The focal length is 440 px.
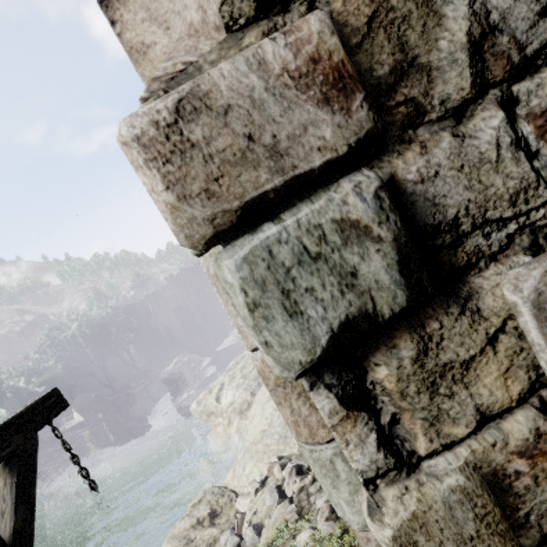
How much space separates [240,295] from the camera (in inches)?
65.6

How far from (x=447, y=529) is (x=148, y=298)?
250 feet

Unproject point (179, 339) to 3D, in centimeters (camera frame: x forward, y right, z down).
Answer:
(7662, -1557, 1129)

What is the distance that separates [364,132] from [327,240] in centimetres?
43

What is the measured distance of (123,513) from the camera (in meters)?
22.2

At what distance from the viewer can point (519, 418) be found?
5.88 ft

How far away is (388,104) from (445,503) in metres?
1.65

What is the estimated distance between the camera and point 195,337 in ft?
252

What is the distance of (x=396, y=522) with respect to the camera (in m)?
1.81

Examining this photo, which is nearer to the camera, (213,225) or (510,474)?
(213,225)

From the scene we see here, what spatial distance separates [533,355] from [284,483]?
963 cm

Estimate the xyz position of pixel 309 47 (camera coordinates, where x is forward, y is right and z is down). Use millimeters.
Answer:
(1619, 138, -821)

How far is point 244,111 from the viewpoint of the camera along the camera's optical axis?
5.39 ft

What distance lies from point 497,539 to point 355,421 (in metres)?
0.82

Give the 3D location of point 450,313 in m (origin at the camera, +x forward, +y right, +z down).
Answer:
(1.75, 0.73, 0.16)

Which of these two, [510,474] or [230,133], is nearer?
[230,133]

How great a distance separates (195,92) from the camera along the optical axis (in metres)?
1.64

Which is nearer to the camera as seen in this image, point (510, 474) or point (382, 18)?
point (382, 18)

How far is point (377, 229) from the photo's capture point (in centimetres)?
165

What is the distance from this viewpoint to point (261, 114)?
164cm

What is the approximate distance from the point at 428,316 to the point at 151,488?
83.6ft
